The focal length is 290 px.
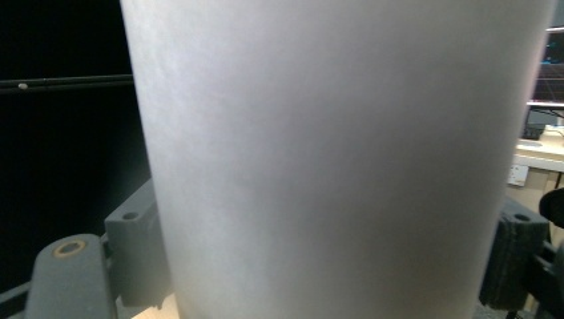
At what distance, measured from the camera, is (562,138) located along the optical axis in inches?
51.28

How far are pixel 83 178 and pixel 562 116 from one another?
227.6 centimetres

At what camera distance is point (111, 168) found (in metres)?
1.147

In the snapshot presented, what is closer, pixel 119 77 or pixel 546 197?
pixel 546 197

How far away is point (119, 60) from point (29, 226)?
0.666 m

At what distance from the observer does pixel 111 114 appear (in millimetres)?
1116

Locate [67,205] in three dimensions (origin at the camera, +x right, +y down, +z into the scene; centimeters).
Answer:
(-78.4, 16.9, 105.0)

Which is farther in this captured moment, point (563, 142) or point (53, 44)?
point (563, 142)

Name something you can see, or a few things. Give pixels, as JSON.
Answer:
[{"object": "cup", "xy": [331, 160]}]

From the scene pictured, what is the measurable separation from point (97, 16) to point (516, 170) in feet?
5.679

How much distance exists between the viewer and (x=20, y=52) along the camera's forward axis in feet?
2.898

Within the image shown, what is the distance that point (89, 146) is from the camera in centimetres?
107.8

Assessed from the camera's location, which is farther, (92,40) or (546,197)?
(92,40)

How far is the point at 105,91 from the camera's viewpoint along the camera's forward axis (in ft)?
3.563

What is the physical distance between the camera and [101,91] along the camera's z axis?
107.5cm

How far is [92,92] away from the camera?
3.446 ft

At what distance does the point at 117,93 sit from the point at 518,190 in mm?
1689

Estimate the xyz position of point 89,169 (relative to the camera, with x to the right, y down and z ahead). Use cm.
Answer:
(-72.7, 3.9, 108.9)
